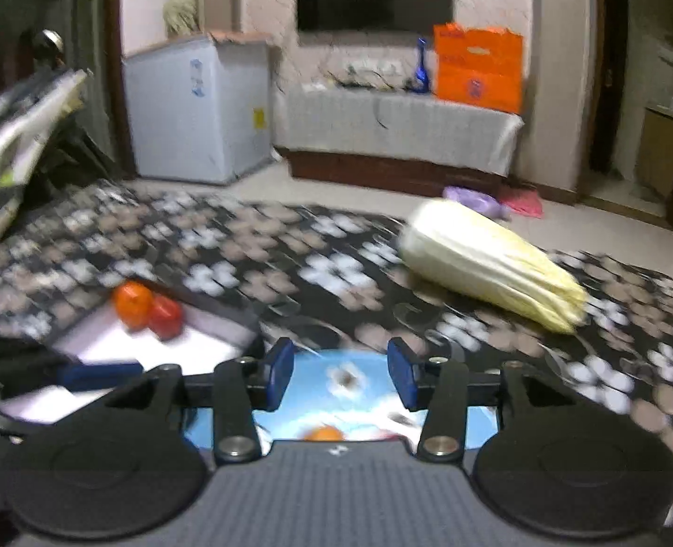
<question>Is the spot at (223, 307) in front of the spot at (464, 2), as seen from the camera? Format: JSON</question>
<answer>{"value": true}</answer>
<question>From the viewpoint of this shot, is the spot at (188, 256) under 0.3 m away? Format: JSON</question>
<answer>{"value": false}</answer>
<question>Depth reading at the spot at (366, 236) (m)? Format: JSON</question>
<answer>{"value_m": 0.46}</answer>
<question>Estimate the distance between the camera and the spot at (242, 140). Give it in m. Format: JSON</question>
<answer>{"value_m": 1.91}</answer>
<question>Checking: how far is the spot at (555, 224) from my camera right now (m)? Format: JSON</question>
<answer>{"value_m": 1.52}</answer>
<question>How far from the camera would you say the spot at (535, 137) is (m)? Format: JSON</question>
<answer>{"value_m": 1.65}</answer>
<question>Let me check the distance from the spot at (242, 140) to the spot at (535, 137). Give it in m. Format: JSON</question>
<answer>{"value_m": 1.72}</answer>
